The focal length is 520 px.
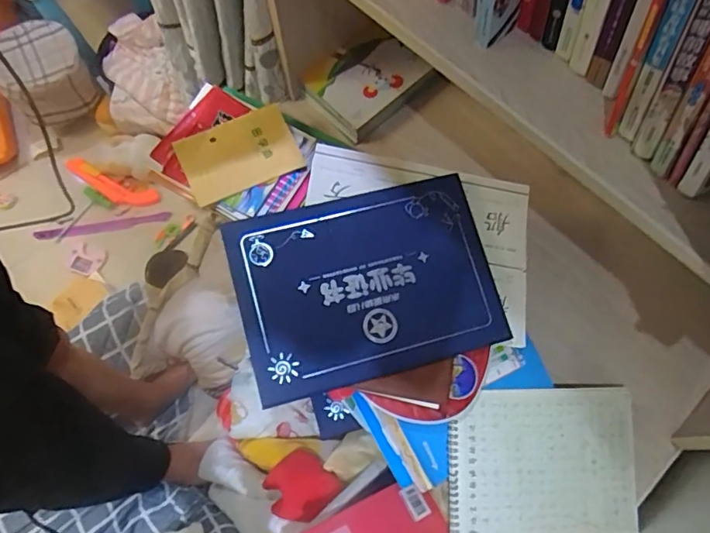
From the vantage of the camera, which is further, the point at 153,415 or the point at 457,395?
the point at 153,415

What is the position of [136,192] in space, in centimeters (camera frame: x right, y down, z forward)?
(-78.6, -26.6, 185.7)

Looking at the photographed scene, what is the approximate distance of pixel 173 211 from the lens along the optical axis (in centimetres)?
184.5

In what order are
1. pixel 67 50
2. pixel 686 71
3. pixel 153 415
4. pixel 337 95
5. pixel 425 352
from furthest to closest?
pixel 67 50, pixel 153 415, pixel 337 95, pixel 425 352, pixel 686 71

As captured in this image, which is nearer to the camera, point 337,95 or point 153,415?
point 337,95

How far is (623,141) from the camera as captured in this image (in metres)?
0.497

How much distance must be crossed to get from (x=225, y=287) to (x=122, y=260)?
743mm

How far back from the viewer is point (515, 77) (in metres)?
0.538

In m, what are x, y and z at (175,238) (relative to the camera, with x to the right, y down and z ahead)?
(-0.628, -0.099, 1.810)

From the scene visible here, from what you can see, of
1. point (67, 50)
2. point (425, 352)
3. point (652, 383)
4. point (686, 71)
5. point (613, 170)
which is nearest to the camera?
point (686, 71)

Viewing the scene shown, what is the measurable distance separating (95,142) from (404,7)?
1.621 metres

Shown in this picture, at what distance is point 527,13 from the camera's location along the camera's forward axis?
20.94 inches

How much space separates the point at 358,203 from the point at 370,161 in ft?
0.232

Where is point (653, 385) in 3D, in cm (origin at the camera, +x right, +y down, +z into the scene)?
(42.7, 17.0, 73.9)

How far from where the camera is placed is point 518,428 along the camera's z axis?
0.671m

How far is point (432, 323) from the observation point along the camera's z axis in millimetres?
647

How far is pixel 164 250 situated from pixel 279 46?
113.2cm

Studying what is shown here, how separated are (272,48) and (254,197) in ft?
0.793

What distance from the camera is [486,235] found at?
706 mm

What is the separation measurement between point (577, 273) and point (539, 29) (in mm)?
411

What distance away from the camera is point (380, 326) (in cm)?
63.8

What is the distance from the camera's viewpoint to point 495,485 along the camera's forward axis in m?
0.656

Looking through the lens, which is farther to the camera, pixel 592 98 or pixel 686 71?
pixel 592 98
